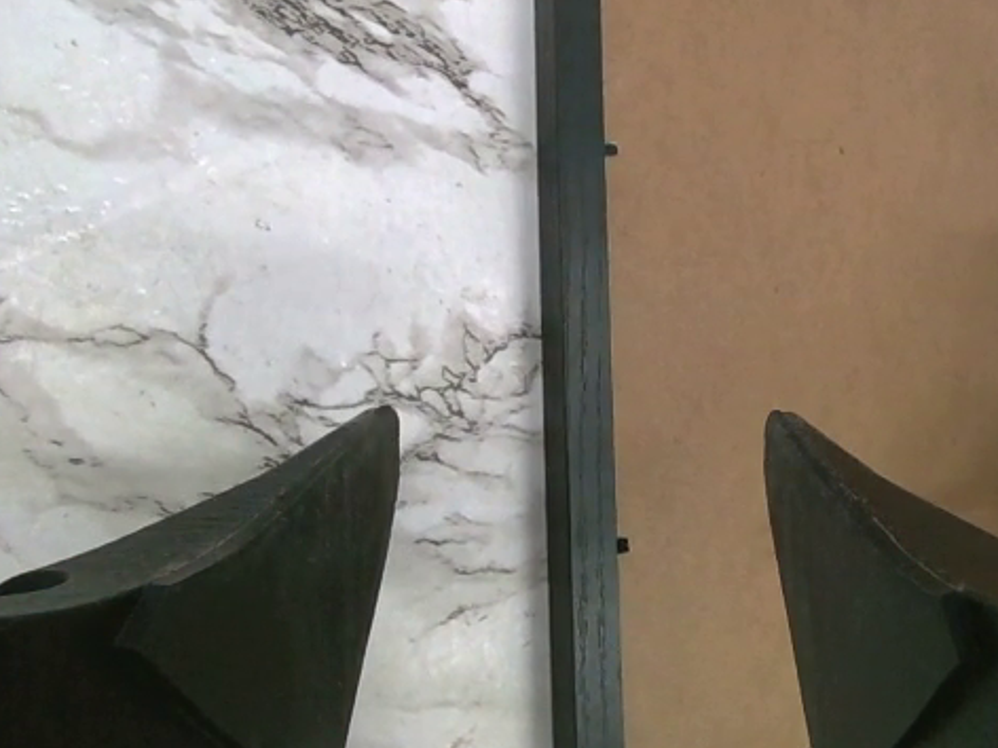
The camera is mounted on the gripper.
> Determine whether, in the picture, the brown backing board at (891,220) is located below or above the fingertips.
In the picture, the brown backing board at (891,220) is above the fingertips.
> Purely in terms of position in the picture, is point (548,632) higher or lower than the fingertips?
Point (548,632) is lower in the picture.
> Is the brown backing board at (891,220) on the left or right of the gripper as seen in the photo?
With the gripper as reference, the brown backing board at (891,220) sits to the right.
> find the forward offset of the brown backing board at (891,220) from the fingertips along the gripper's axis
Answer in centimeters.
For the fingertips to be even with the brown backing board at (891,220), the arm must advance 14.0 centimeters.
